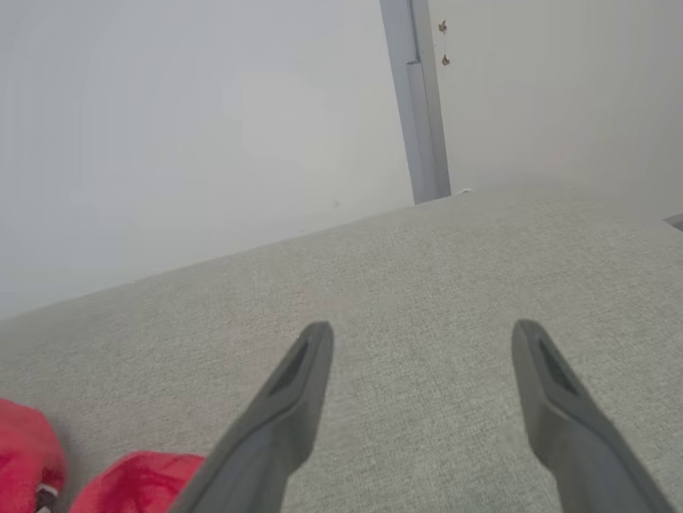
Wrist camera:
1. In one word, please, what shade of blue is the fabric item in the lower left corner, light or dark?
Red
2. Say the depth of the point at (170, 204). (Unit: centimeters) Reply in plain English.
Somewhere near 50.1 cm.
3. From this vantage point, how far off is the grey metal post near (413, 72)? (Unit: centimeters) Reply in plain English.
Its depth is about 52.5 cm.
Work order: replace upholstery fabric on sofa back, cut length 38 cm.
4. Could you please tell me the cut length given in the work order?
38 cm
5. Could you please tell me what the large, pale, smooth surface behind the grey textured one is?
A wall
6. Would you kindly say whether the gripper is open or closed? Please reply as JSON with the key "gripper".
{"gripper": "open"}
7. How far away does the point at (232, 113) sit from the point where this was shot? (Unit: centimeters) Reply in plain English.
Somewhere near 47.0 cm.
